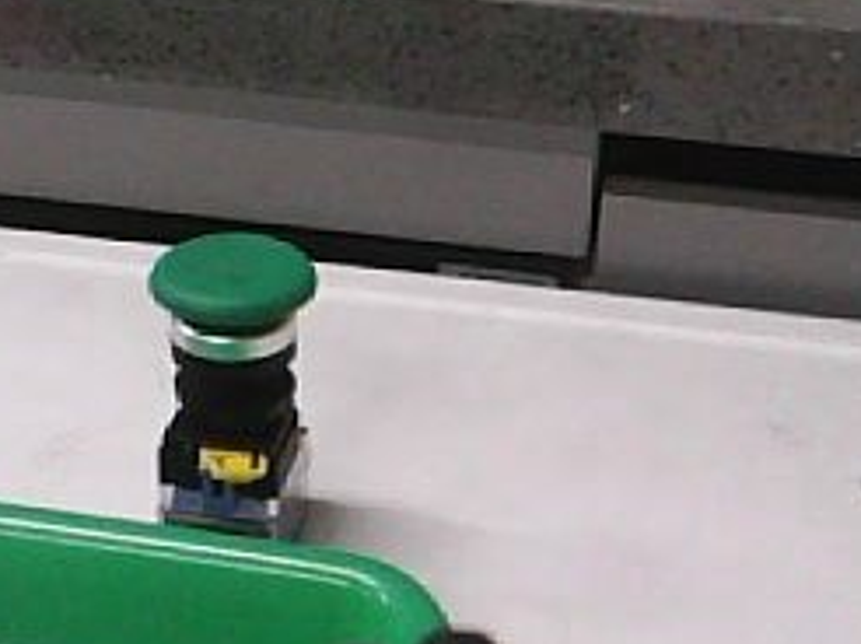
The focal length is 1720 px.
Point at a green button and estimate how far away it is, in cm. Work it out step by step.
Position in the image: (229, 281)
Opposite edges: (152, 281), (316, 281)
Apparent span = 316 - 152 = 164 px
Actual span: about 3.7 cm
Depth = focal length * actual span / apparent span = 1720 * 3.7 / 164 = 38.8 cm
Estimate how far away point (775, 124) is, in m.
0.506
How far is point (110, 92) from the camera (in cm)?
55.1
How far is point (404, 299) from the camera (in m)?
0.544
